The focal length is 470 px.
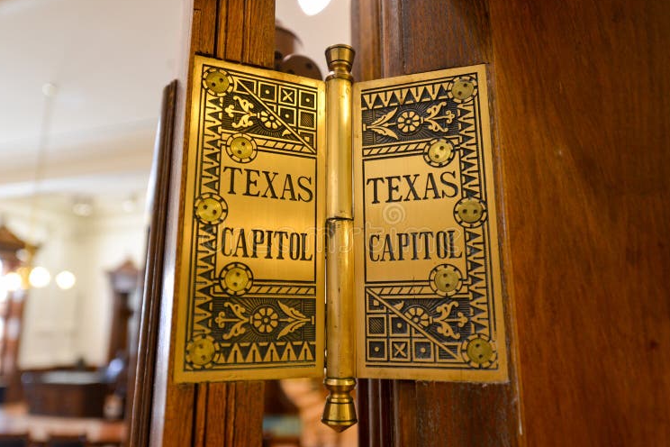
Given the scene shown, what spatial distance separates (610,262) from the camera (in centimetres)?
36

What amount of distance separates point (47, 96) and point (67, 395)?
1947 millimetres

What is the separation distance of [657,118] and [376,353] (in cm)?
30

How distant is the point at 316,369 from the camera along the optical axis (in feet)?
1.37

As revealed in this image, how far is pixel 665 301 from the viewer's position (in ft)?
1.14

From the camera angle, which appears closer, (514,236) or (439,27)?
(514,236)

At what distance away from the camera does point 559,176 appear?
38 centimetres

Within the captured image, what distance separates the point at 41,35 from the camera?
2.54m

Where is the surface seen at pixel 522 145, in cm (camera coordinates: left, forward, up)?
(-16, 40, 7)

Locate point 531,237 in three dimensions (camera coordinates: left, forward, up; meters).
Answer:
(-0.16, 0.38, -0.01)

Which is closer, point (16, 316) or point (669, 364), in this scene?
point (669, 364)

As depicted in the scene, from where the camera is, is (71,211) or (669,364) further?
(71,211)

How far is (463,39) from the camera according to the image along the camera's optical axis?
45 centimetres

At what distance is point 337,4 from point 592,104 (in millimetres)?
1104

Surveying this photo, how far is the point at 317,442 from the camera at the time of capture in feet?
6.89

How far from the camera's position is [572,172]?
38 cm

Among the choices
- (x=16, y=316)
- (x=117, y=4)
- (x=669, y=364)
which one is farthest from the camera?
(x=16, y=316)

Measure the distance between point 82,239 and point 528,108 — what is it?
7.01 meters

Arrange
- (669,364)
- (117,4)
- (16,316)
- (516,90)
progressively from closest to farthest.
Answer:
(669,364), (516,90), (117,4), (16,316)

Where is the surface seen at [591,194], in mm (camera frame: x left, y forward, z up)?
(-202, 374, 23)

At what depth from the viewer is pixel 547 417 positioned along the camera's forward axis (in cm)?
35

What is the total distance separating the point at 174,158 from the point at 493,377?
0.34m

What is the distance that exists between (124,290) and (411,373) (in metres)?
6.24
